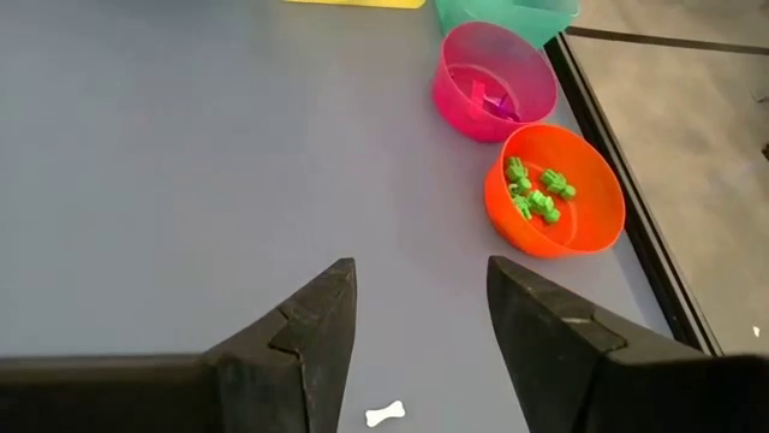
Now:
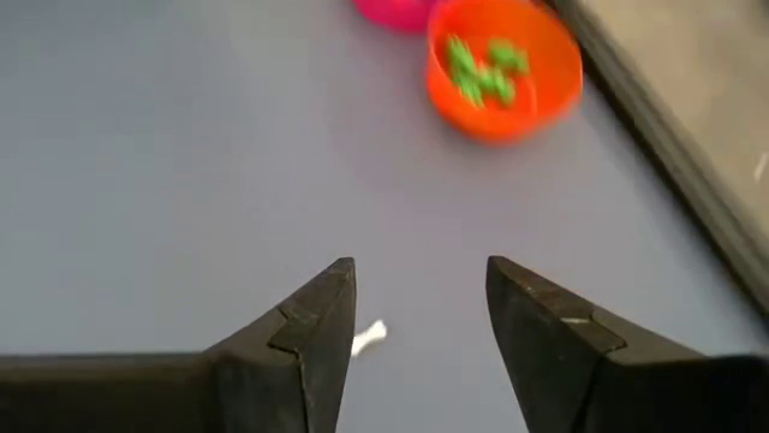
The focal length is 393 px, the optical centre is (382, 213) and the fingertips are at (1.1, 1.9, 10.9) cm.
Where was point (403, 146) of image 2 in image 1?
[451, 237]
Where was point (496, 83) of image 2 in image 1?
[545, 205]
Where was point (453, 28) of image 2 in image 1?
[519, 153]
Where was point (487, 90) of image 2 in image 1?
[535, 209]
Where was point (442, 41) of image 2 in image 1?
[507, 160]
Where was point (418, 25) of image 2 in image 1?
[487, 138]
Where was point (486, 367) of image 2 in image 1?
out of view
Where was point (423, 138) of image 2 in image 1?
[470, 236]
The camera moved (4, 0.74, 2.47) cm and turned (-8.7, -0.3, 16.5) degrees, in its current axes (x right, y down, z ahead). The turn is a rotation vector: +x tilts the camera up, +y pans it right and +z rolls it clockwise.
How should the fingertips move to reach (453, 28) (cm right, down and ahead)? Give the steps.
In image 1: (519, 153)
Lens distortion: small
Corrected for the turn = (519, 153) rotated by (8.7, 0.3, -16.5) degrees = (495, 52)
Disparity in x = 495 − 453 = 42 px
Pixels from centre = 495 − 382 = 113 px
Depth = (focal length × move right − pixels from centre × move ahead) ÷ disparity = (393 × 4 − 113 × 2.47) ÷ 42 = (1572 − 279.11) ÷ 42 = 1292.89 ÷ 42 = 30.8 cm
Right of the camera ≈ 5.6 cm
Down from the camera ≈ -14.6 cm
Offset = (right, down, depth) − fingertips = (5.6, -14.6, 30.8) − (1.1, 1.9, 10.9) = (4.5, -16.5, 19.9) cm
Would the fingertips close on that exact spot? no
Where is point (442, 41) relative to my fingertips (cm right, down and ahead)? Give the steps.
In image 1: (507, 160)
Lens distortion: small
Corrected for the turn = (507, 160) rotated by (8.7, 0.3, -16.5) degrees = (484, 63)
Disparity in x = 484 − 442 = 42 px
Pixels from centre = 484 − 382 = 102 px
Depth = (focal length × move right − pixels from centre × move ahead) ÷ disparity = (393 × 4 − 102 × 2.47) ÷ 42 = (1572 − 251.94) ÷ 42 = 1320.06 ÷ 42 = 31.4 cm
Right of the camera = (x − centre x) × depth ÷ focal length = (442 − 382) × 31.4 ÷ 393 = 4.8 cm
Down from the camera = (y − centre y) × depth ÷ focal length = (41 − 213) × 31.4 ÷ 393 = -13.7 cm
Offset = (right, down, depth) − fingertips = (4.8, -13.7, 31.4) − (1.1, 1.9, 10.9) = (3.7, -15.6, 20.5) cm
Would the fingertips close on that exact spot? no
